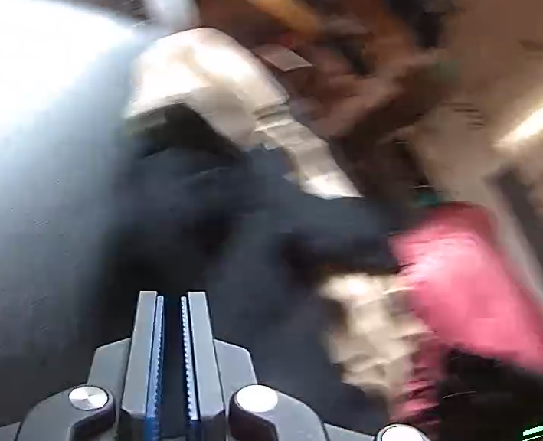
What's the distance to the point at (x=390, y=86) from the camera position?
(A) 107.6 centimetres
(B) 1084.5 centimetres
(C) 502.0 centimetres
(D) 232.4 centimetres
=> D
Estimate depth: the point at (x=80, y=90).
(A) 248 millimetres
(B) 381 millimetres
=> B
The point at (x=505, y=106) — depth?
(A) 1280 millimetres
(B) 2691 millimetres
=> B
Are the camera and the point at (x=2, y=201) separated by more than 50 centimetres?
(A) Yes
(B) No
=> B
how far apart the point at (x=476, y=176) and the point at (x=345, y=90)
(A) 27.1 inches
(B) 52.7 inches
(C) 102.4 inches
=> B
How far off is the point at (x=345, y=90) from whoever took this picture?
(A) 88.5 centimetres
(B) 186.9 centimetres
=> B
